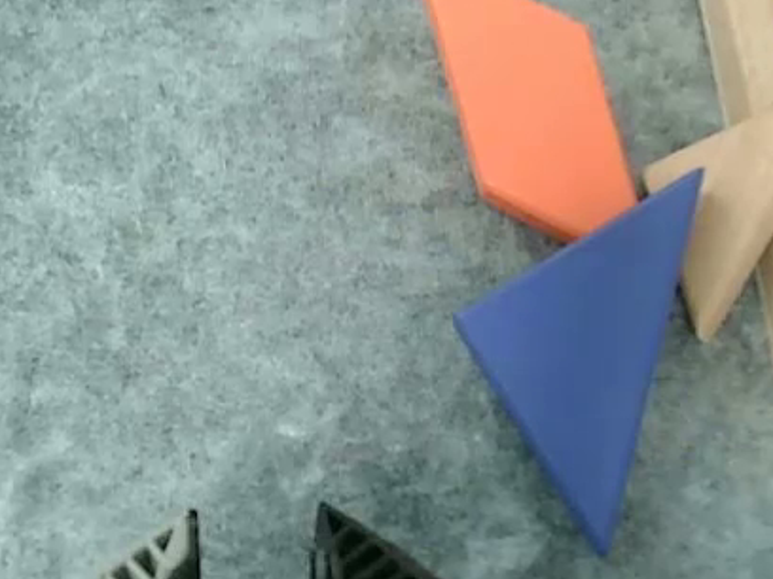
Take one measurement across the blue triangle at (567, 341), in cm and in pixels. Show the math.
Physical size ≈ 3.3 cm
Endpoints: (460, 314), (654, 363)
Size in the image = √((654 − 460)² + (363 − 314)²) = 200 px
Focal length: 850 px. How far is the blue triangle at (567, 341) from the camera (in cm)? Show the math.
Distance = focal length × physical size ÷ size in the image = 850 × 3.3 ÷ 200 = 14.0 cm
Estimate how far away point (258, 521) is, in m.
0.152
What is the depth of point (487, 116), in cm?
15.7
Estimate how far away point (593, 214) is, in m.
0.153
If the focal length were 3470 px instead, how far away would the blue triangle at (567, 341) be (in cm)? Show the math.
Distance = focal length × physical size ÷ size in the image = 3470 × 3.3 ÷ 200 = 57.3 cm
